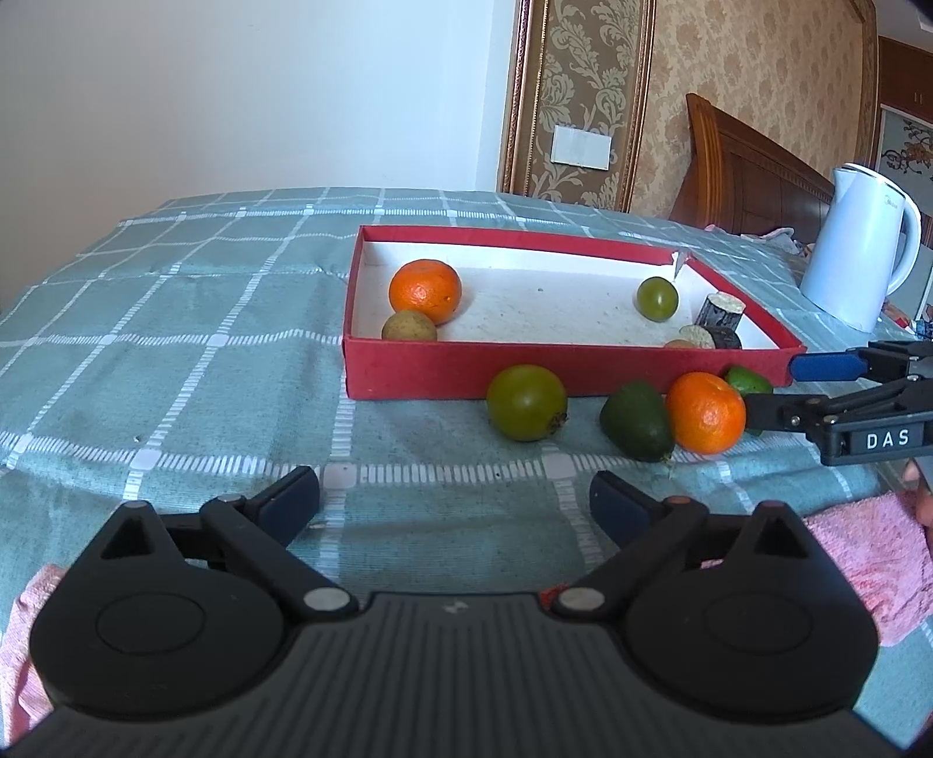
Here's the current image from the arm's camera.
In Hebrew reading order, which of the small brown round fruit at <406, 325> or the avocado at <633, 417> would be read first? the avocado
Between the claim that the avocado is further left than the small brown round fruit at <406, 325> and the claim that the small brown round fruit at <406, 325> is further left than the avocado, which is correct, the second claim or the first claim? the second claim
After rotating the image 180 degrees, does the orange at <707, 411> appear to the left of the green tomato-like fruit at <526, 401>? yes
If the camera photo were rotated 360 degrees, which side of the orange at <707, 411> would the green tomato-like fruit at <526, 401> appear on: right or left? left
